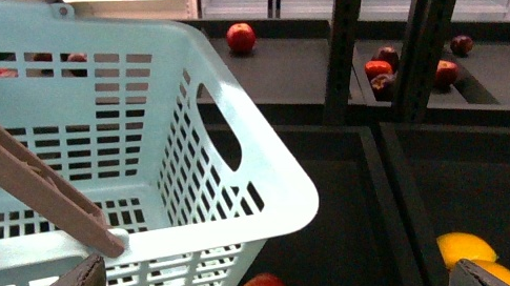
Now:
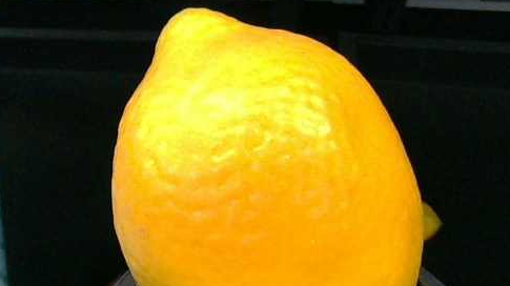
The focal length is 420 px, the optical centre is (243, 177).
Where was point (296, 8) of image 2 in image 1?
[345, 109]
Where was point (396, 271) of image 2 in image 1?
moved
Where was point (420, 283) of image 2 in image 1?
on the gripper
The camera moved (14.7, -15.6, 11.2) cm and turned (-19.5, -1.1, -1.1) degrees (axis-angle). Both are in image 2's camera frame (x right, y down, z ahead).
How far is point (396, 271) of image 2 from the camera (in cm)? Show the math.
In image 1: it moved, so can't triangulate
Estimated depth ≈ 7.4 cm
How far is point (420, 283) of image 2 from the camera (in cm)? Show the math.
In image 1: it moves with the camera, so can't triangulate
Estimated depth ≈ 8.4 cm
